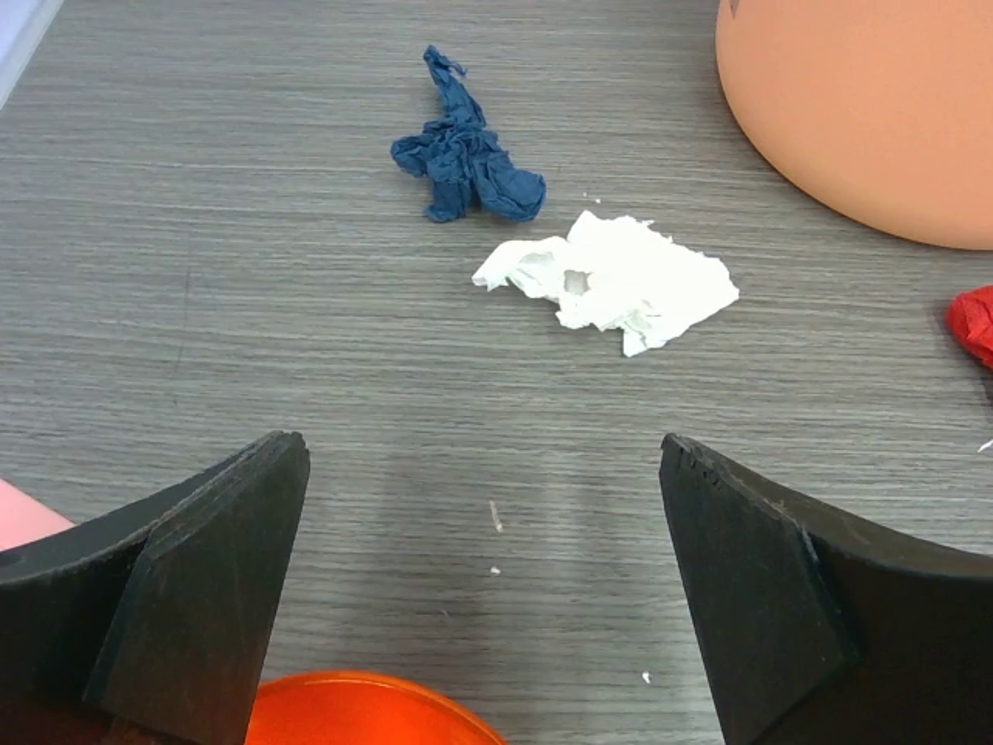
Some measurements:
Question: If every pixel's x is replaced by image width minus x, does the white scrap seen at [613, 283] then sit to the right or left of the blue scrap seen at [463, 163]?
Answer: left

Question: Which of right or left would make the claim 'the white scrap seen at [613, 283] isn't on the gripper's ___' the truth, judging by the camera view?
Answer: left

Question: Would someone who claims the orange bucket seen at [871, 109] lies left of the image centre be mistaken?
Answer: yes

